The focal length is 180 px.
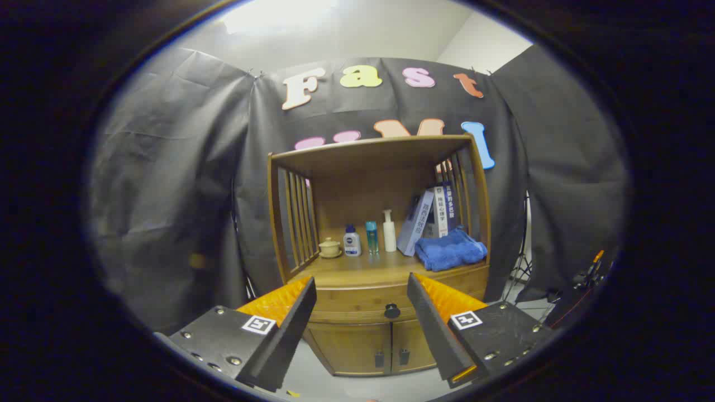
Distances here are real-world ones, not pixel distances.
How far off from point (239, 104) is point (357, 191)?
0.88 meters

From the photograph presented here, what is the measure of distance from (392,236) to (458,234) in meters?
0.27

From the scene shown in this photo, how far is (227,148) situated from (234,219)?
38.5cm

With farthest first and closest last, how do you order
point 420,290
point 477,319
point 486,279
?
point 486,279
point 420,290
point 477,319

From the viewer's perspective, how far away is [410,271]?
1.563 feet

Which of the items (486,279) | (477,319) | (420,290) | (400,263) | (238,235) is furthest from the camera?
(238,235)

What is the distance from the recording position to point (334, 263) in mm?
635

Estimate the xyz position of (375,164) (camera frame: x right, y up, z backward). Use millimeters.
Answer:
(52, 181, -638)

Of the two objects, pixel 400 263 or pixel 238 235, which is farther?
pixel 238 235

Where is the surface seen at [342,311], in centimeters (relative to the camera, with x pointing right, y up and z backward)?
(-4.7, -30.6, -40.0)

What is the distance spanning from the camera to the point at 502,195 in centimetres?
77.2

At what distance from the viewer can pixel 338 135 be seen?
2.581ft

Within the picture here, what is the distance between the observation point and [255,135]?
74.0cm

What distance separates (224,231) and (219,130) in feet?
1.79

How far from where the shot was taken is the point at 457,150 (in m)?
0.51

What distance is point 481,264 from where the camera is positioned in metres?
0.39

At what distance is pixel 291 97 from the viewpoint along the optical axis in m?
0.78

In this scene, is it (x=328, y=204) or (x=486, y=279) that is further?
(x=328, y=204)

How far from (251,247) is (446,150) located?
89.5 cm

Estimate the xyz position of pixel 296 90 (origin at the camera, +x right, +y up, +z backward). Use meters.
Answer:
(-0.362, 0.762, -0.777)

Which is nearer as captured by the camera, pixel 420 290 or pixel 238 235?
pixel 420 290

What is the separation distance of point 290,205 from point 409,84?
3.216 feet

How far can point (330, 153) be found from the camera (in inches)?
18.87
